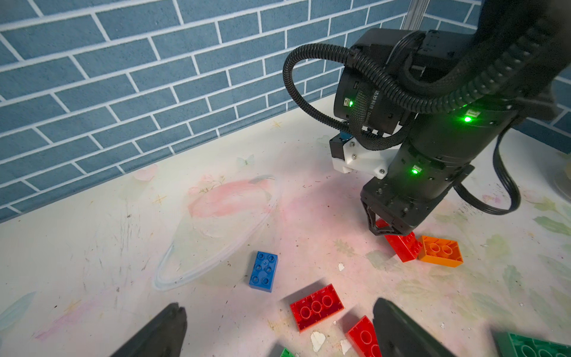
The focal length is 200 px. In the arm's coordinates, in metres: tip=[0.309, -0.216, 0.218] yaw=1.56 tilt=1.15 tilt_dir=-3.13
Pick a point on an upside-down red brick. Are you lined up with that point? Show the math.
Upside-down red brick: pixel (317, 307)
Where the gripper would land if lowered straight down: (286, 342)
Offset right in the picture ≈ 0.043 m
Offset up in the picture ≈ 0.034 m
Picture right, in the arm's axes = (cos(yaw), sin(yaw)) = (cos(1.56), sin(1.56)) = (0.011, 1.000)
Picture up, in the arm's axes = (-sin(yaw), cos(yaw)) = (-1.000, 0.011)
Move = offset right × picture right + offset up × picture up = 0.043 × (0.011, 1.000) + 0.034 × (-1.000, 0.011) = (-0.034, 0.043) m
New position = tip + move = (0.309, -0.216) + (-0.034, 0.043) = (0.275, -0.173) m
Distance to move = √((-0.034)² + 0.043²) = 0.055 m
Lined up (within 0.02 m)? 0.055 ≥ 0.02, so no
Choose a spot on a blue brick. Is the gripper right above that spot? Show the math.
Blue brick: pixel (263, 271)
Where the gripper would land if lowered straight down: (286, 342)
Offset right in the picture ≈ -0.031 m
Offset up in the picture ≈ 0.078 m
Picture right, in the arm's axes = (cos(yaw), sin(yaw)) = (cos(1.56), sin(1.56)) = (0.011, 1.000)
Picture up, in the arm's axes = (-sin(yaw), cos(yaw)) = (-1.000, 0.011)
Move = offset right × picture right + offset up × picture up = -0.031 × (0.011, 1.000) + 0.078 × (-1.000, 0.011) = (-0.078, -0.030) m
New position = tip + move = (0.309, -0.216) + (-0.078, -0.030) = (0.231, -0.246) m
Distance to move = √((-0.078)² + (-0.030)²) = 0.084 m
Lined up (within 0.02 m)? 0.084 ≥ 0.02, so no
